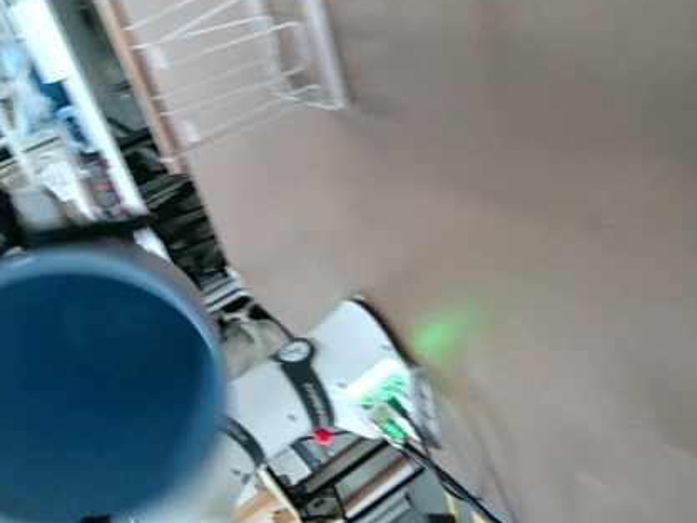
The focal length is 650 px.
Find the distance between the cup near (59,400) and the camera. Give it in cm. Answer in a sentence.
The depth of the cup near (59,400) is 20.1 cm.

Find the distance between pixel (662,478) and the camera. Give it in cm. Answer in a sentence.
The depth of pixel (662,478) is 54.2 cm.

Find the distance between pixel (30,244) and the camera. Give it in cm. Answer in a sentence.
The depth of pixel (30,244) is 19.7 cm.

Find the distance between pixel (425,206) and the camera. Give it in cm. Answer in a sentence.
The depth of pixel (425,206) is 66.5 cm.

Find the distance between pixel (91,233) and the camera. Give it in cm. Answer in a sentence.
The depth of pixel (91,233) is 20.0 cm.

